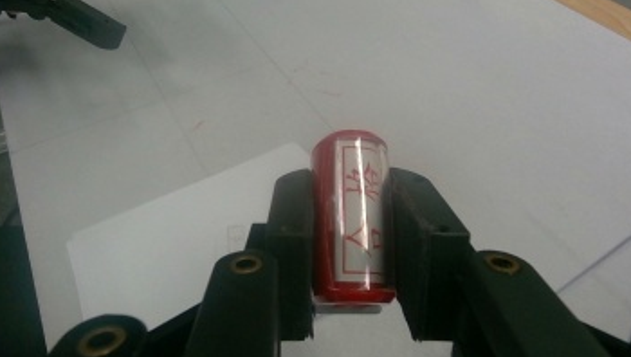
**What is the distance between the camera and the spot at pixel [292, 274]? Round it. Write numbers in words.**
Eight centimetres.

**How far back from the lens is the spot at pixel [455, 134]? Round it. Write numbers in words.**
Twenty-eight centimetres.

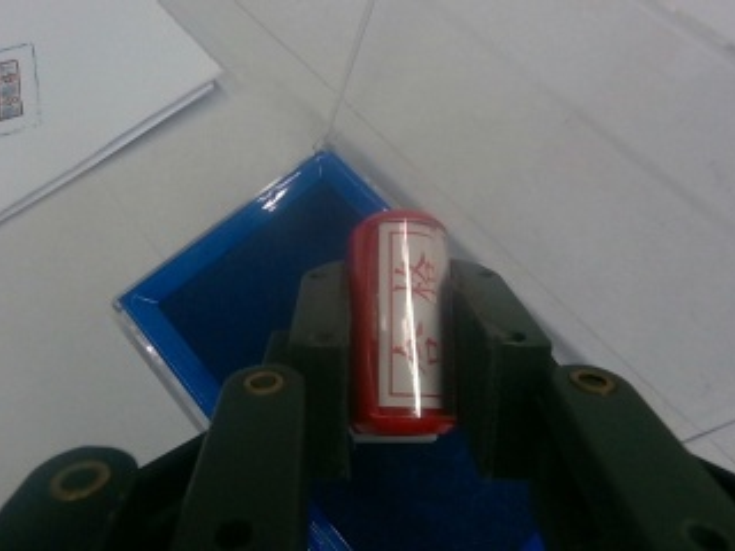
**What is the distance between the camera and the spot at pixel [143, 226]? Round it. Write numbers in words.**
Seventeen centimetres.

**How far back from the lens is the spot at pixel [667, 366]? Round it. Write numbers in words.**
Sixteen centimetres.

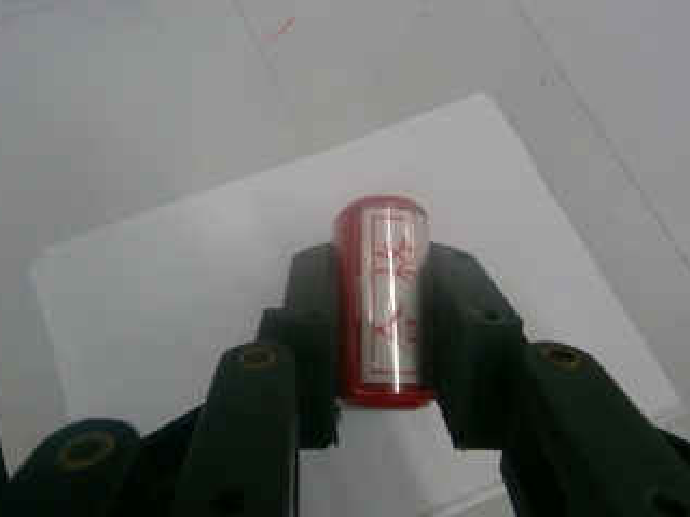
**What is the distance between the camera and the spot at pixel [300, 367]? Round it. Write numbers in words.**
Eight centimetres.

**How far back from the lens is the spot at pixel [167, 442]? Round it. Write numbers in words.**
Seven centimetres.

